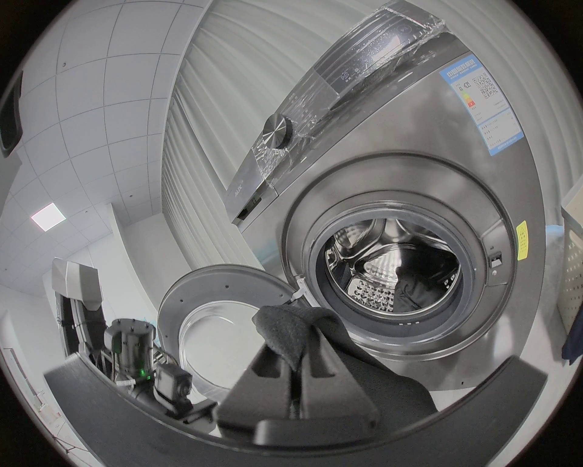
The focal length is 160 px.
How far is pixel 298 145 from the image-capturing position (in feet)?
0.733

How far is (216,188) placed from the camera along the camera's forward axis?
1.334 meters

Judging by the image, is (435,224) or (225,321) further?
(225,321)

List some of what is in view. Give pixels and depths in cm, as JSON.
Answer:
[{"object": "pale pleated curtain", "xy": [212, 121], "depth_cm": 104.5}]

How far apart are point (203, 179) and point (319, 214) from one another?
5.152 feet

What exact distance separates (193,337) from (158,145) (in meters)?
3.050

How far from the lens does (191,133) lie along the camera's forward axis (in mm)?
1307

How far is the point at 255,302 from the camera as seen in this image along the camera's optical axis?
347 mm

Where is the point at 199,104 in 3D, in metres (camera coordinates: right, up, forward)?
(-0.854, 1.181, 1.067)

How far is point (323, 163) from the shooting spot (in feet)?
0.721

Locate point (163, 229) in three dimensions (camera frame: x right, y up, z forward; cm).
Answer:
(-334.8, 10.1, 340.9)

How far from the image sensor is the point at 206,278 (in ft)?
1.092

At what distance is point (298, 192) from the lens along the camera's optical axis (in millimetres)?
269

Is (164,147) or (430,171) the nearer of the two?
(430,171)

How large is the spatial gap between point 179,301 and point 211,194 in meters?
1.349

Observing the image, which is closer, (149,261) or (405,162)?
(405,162)

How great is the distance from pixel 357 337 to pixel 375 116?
458 millimetres

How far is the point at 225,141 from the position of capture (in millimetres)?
1040
